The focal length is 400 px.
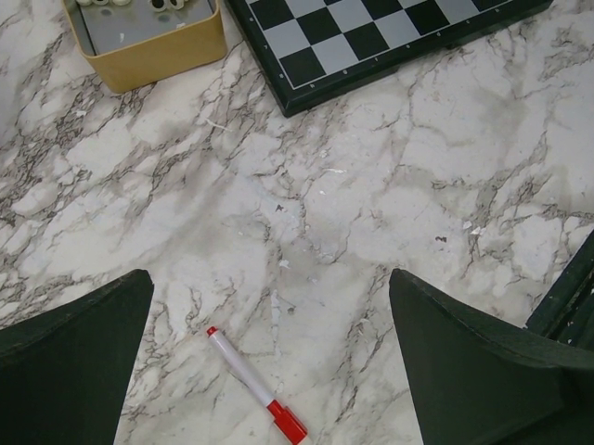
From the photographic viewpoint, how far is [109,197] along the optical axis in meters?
0.332

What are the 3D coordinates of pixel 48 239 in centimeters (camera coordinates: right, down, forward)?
(-20.3, 1.4, 32.1)

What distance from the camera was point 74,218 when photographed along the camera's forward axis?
12.85 inches

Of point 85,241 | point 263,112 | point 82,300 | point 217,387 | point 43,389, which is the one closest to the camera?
point 43,389

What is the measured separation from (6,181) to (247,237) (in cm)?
21.0

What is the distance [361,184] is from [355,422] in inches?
7.40

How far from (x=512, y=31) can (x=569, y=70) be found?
64 mm

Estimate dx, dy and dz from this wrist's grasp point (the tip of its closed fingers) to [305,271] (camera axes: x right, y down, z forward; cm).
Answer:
(1.7, 1.9, 17.6)

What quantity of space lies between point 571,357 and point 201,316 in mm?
276

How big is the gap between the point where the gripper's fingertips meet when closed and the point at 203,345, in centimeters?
18.6

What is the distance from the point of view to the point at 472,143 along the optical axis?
0.359 metres

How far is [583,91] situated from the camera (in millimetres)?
377

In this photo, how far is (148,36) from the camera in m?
0.368

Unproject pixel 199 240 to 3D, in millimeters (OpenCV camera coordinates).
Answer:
(-80, 15, 327)

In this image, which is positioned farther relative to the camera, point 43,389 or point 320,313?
point 320,313

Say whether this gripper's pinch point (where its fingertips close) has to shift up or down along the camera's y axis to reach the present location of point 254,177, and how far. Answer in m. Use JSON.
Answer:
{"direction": "up", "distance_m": 0.059}

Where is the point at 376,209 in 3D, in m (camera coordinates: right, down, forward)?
(0.066, -0.011, 0.340)

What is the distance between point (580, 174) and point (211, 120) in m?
0.329

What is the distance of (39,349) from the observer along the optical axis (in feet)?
0.261

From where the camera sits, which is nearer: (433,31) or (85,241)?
(85,241)

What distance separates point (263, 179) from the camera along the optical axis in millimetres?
342

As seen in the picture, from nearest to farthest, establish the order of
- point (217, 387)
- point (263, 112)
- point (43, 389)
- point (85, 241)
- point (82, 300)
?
1. point (43, 389)
2. point (82, 300)
3. point (217, 387)
4. point (85, 241)
5. point (263, 112)

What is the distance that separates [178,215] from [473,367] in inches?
11.17

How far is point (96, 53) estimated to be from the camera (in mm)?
359

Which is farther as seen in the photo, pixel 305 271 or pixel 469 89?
pixel 469 89

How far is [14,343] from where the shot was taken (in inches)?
3.11

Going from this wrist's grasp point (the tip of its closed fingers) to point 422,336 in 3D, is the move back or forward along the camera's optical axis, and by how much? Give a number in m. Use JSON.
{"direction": "back", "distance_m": 0.034}
